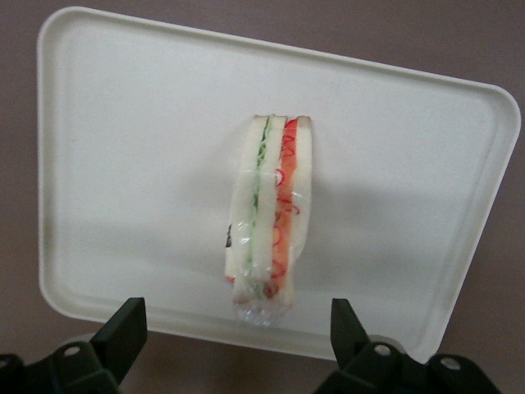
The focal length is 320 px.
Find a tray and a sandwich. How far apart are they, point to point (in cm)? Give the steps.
Tray: pixel (131, 147), depth ≈ 26.8 cm
Sandwich: pixel (267, 222), depth ≈ 19.2 cm
Gap in the image plane ≈ 12.8 cm
Depth gap = 26.8 − 19.2 = 7.6 cm
Straight-line distance = √(gap in the image plane² + depth gap²) = √(12.8² + 7.6²) = 14.9 cm
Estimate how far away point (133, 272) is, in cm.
29.7
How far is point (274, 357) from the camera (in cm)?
31.9
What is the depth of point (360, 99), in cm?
25.5
